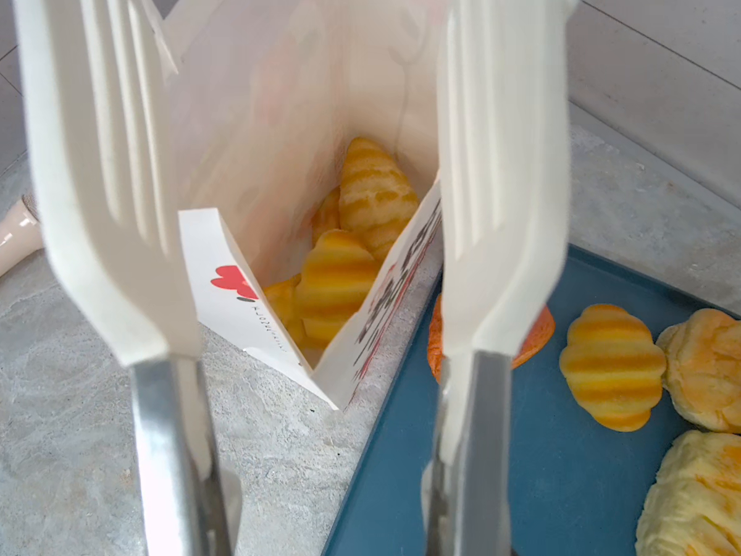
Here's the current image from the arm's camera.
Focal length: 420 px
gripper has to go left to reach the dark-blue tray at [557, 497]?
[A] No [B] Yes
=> [A] No
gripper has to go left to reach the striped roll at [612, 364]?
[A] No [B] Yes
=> [A] No
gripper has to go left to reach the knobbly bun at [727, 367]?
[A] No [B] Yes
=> [A] No
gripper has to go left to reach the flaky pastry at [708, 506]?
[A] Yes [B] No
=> [B] No
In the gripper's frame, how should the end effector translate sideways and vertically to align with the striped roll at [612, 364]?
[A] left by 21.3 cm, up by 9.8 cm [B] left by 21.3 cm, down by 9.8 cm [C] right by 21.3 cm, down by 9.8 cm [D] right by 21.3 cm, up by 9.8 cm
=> [C] right by 21.3 cm, down by 9.8 cm
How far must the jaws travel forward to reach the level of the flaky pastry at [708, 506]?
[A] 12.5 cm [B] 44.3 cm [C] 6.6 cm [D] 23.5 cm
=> [A] 12.5 cm
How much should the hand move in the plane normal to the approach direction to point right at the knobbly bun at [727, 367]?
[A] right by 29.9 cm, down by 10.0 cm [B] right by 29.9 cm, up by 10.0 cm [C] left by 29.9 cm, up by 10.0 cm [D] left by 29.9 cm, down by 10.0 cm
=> [A] right by 29.9 cm, down by 10.0 cm
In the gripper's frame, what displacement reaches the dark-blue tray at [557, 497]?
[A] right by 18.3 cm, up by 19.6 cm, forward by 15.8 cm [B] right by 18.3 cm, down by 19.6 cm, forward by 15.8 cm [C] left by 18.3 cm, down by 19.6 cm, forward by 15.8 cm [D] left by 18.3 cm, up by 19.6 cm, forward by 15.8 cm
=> [B] right by 18.3 cm, down by 19.6 cm, forward by 15.8 cm
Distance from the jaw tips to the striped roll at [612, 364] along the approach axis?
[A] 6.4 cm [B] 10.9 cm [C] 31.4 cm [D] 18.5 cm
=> [D] 18.5 cm
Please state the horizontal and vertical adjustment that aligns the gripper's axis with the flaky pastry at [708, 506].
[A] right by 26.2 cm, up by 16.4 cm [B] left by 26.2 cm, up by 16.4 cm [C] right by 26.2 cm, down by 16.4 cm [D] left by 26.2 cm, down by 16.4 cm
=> [C] right by 26.2 cm, down by 16.4 cm
